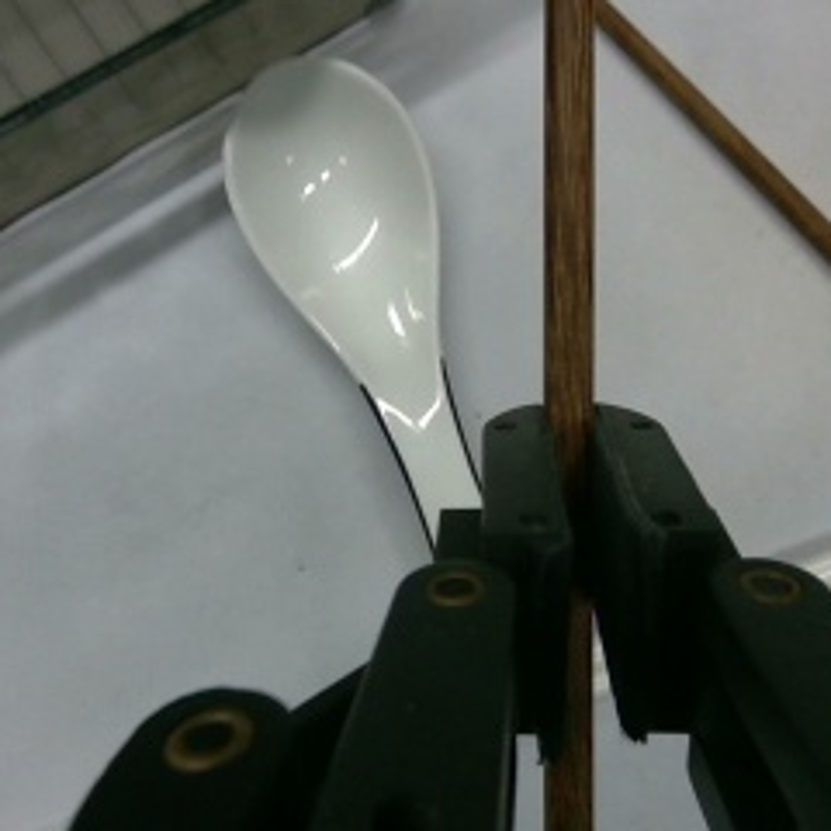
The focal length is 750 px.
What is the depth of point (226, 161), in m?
0.157
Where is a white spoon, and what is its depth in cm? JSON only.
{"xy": [330, 185], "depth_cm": 16.2}
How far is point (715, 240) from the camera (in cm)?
18.8
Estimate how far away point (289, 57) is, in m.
0.172
